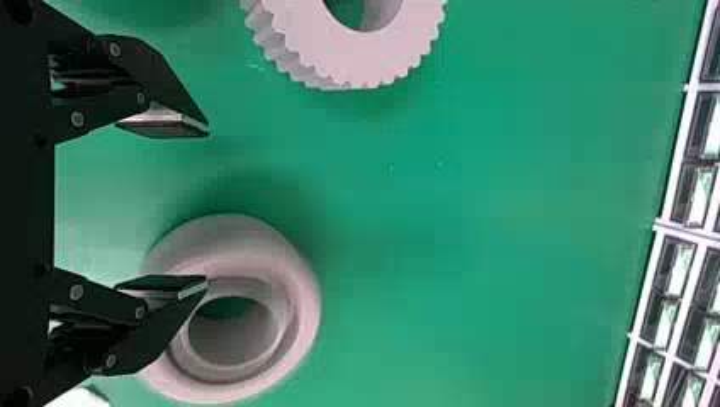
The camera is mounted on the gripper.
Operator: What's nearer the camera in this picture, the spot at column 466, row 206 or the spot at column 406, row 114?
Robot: The spot at column 406, row 114
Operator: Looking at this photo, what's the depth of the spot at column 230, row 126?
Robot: 21.6 centimeters
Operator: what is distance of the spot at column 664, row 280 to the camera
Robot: 45.6 centimeters
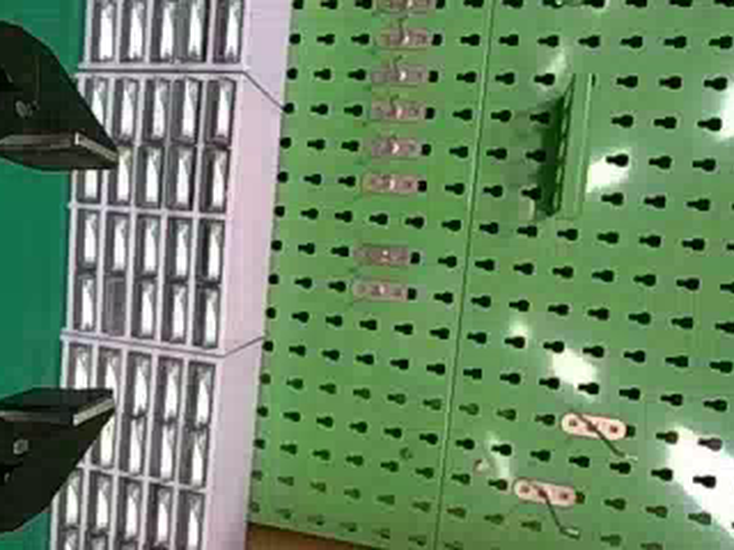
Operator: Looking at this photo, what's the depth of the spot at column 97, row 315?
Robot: 59.4 centimeters
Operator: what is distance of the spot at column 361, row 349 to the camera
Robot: 71.0 centimeters
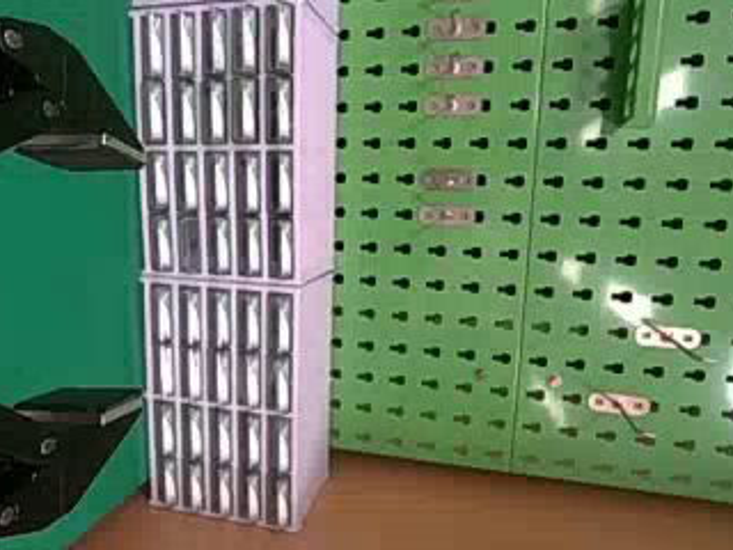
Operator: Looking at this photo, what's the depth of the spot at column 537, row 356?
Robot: 70.1 centimeters
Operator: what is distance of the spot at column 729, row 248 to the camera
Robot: 63.3 centimeters
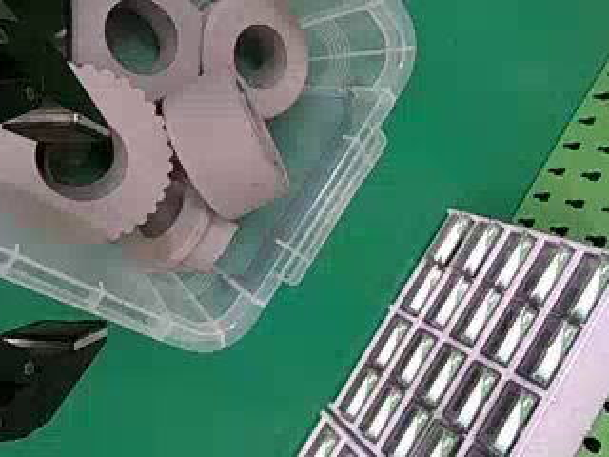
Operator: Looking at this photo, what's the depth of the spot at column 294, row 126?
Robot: 36.5 centimeters
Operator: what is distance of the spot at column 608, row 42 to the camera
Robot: 71.6 centimeters
